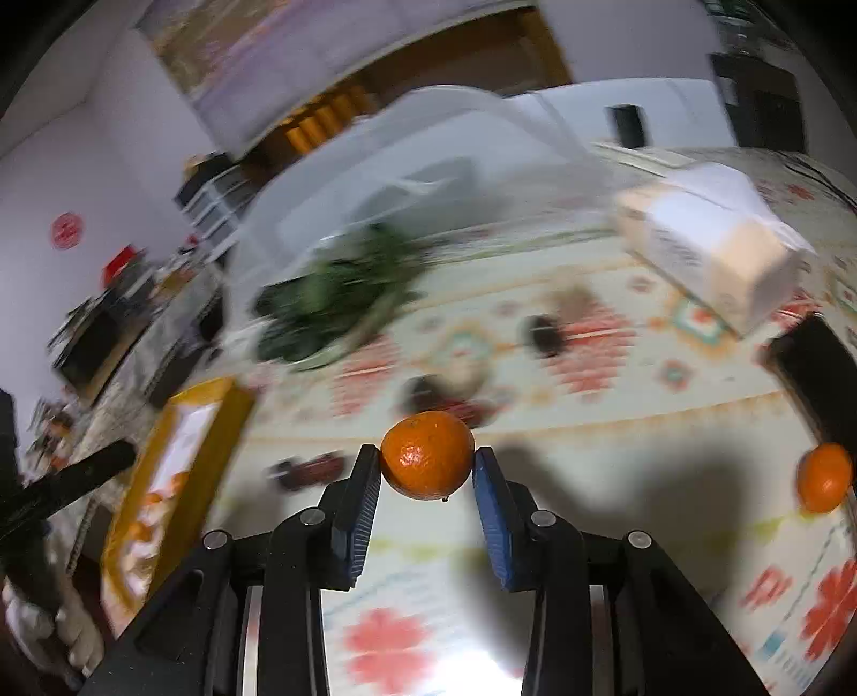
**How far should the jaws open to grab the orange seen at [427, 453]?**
My estimate is 3.3 centimeters.

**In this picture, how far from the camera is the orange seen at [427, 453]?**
Maybe 11.1 centimeters.

